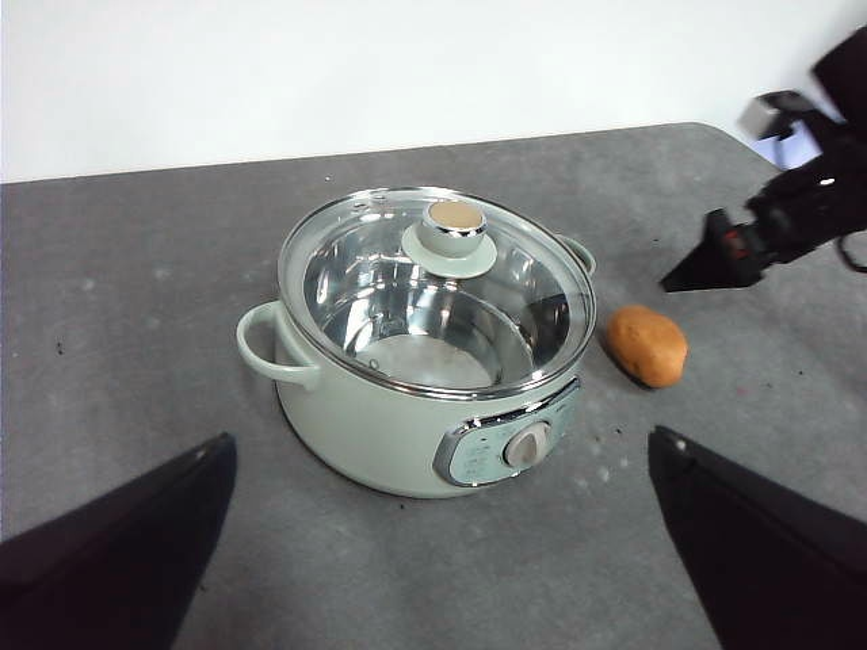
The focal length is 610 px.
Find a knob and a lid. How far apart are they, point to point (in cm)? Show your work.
Knob: at (529, 446), depth ≈ 42.3 cm
Lid: at (435, 291), depth ≈ 57.0 cm
Offset in the image plane ≈ 13.3 cm
Depth offset = 57.0 − 42.3 = 14.7 cm
Total distance = √(offset in the image plane² + depth offset²) = √(13.3² + 14.7²) = 19.8 cm
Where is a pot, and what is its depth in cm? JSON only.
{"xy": [431, 318], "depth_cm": 59.0}
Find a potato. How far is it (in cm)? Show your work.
Position in the image: (648, 345)
Edges: (607, 326), (682, 364)
Size in the image = √((682 − 607)² + (364 − 326)²) = 84 px
Physical size ≈ 8.3 cm
Depth = focal length × physical size / size in the image = 610 × 8.3 / 84 = 60.3 cm
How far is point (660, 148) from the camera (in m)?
1.02
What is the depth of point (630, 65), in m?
0.98
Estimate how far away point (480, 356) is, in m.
0.58
